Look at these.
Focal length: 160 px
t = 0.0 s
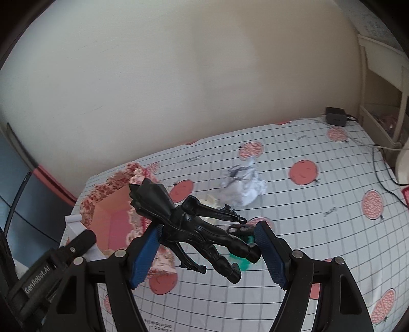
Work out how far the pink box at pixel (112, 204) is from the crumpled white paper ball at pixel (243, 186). 14.7 inches
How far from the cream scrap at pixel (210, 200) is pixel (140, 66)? 17.7 inches
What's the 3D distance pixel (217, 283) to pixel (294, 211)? 7.5 inches
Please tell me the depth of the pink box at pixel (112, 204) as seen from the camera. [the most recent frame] 16.0 inches
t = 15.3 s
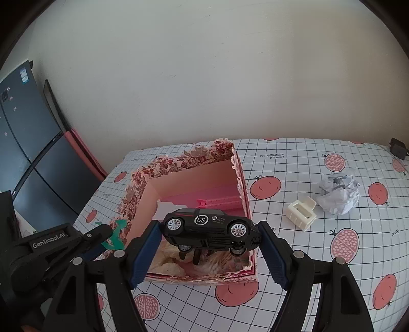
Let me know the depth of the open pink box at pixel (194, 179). 14.0 inches
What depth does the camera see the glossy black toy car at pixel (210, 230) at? 3.5 inches
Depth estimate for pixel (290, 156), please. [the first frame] 13.4 inches
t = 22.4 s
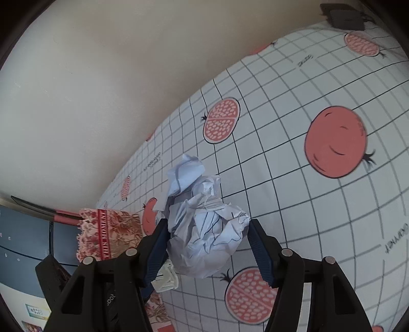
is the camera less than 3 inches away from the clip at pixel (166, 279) no
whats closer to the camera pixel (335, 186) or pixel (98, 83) pixel (335, 186)
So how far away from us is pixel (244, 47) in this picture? 8.2 inches
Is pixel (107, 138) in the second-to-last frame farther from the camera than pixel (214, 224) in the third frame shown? yes
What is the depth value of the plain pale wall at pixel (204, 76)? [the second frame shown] 16.6 inches
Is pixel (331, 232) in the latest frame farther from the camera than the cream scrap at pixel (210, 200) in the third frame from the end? no
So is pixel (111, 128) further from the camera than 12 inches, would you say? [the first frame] yes
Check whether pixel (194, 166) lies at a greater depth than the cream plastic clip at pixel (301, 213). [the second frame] yes
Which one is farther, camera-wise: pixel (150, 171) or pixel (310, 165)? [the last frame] pixel (150, 171)
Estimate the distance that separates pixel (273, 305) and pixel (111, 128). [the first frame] 29.3 inches
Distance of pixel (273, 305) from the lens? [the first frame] 6.8 inches
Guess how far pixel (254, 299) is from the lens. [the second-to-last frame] 7.2 inches
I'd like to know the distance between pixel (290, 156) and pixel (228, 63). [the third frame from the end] 11.8 inches
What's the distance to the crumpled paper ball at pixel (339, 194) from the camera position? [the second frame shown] 7.7 inches
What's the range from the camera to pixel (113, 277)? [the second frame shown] 2.0 inches
